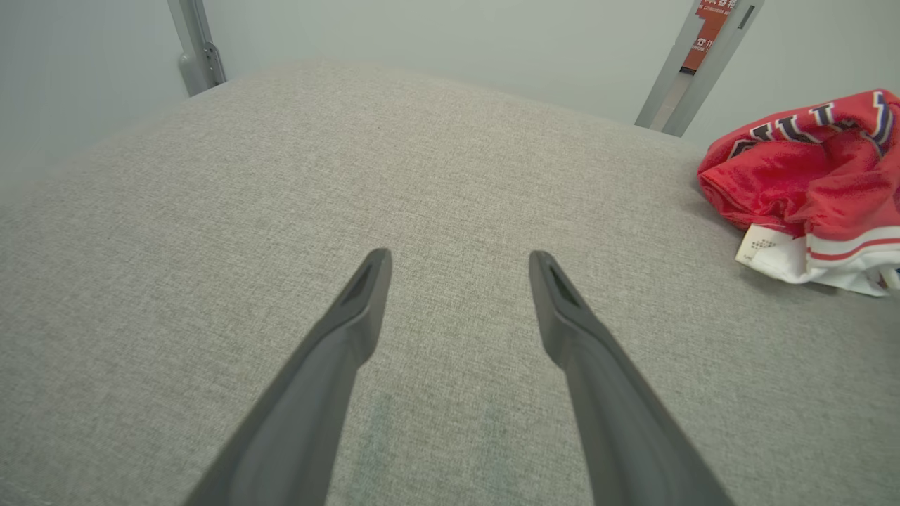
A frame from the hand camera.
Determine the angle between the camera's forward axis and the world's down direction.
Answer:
38°
